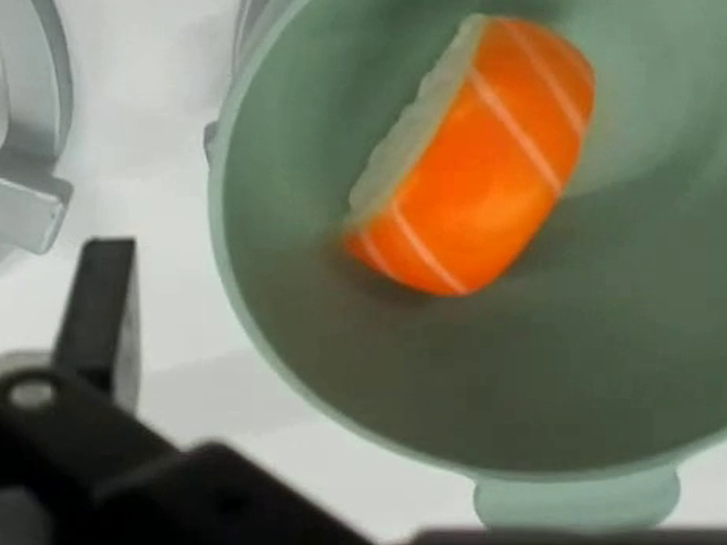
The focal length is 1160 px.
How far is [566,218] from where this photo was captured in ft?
0.862

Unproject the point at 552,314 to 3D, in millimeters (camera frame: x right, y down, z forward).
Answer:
(40, 8, 254)

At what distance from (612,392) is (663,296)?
0.023 metres

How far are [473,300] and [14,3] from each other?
0.121 metres

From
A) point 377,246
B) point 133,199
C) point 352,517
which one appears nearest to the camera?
point 377,246

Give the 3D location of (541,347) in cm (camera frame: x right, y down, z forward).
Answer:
(3.7, 1.5, 25.0)

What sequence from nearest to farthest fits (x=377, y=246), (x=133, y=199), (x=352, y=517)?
(x=377, y=246)
(x=133, y=199)
(x=352, y=517)

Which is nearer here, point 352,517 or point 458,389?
point 458,389

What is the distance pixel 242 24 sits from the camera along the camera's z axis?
0.830ft

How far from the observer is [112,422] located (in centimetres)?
10.7

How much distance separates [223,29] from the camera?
0.263 m

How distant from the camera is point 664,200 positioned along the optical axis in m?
0.253

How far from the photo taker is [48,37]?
253mm

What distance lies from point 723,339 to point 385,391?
0.066 meters

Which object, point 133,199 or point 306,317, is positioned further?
point 133,199

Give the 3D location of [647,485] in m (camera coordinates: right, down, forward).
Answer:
(0.054, 0.041, 0.236)

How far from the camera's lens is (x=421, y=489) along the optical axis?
1.098ft

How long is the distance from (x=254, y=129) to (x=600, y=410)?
0.091 metres

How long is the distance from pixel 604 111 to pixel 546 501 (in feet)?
0.270

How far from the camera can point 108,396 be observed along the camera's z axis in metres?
0.121

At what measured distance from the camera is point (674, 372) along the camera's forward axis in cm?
23.9

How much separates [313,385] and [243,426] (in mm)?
110
